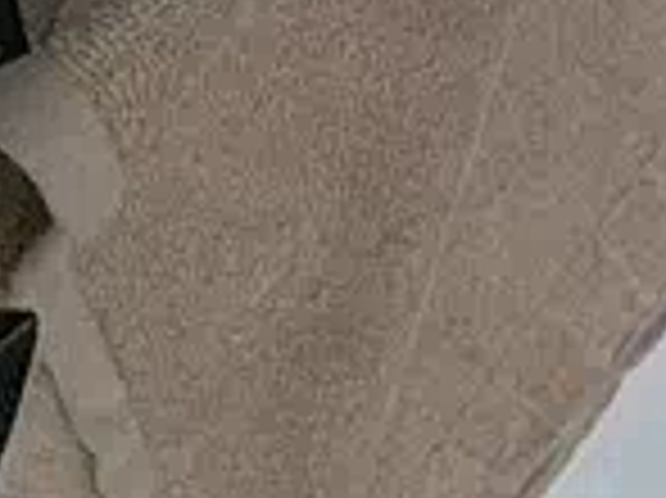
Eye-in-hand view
**Question:** Is it the case that the surface at [586, 346] is closer to the camera than the surface at [43, 2]? (Y/N)
**Answer:** N.

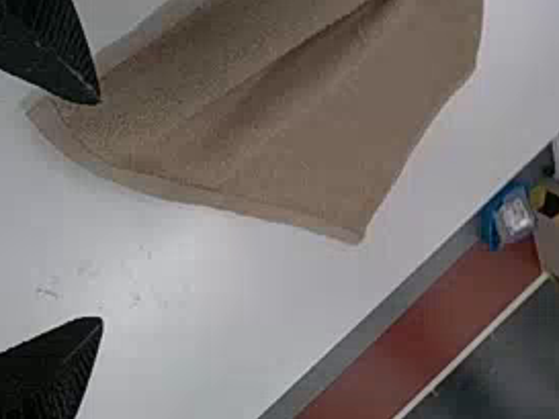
**Question:** Is it the case that the surface at [398, 240] is closer to the camera than the surface at [297, 90]? (Y/N)
**Answer:** N.

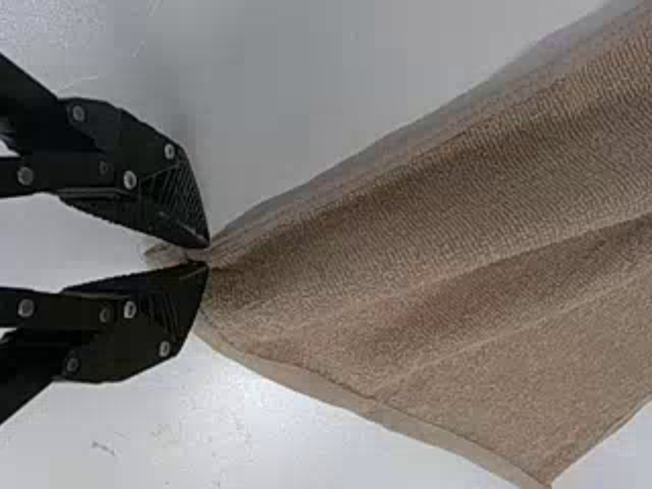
**Question:** Is it the case that the surface at [259, 111] is closer to the camera than the surface at [624, 306]? (Y/N)
**Answer:** Y.

